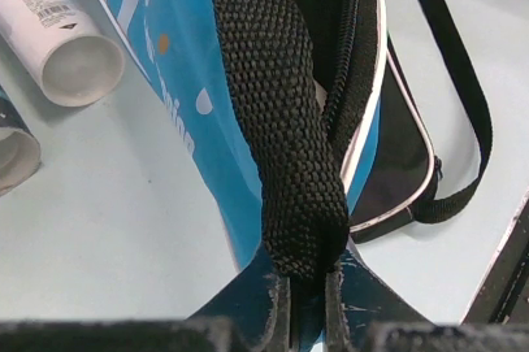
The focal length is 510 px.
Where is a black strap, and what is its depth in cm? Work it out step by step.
Location: (263, 31)
Opposite edges: (225, 69), (310, 38)
Size in pixels = √((310 − 225)² + (69 − 38)²) = 90 px
Real size ≈ 1.9 cm
Distance = focal length × real size / size in pixels = 510 × 1.9 / 90 = 10.8 cm
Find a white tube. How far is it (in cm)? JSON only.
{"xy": [77, 65], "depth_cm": 38.0}
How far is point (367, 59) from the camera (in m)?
0.135
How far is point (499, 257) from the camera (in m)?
0.330
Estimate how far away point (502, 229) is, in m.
0.339
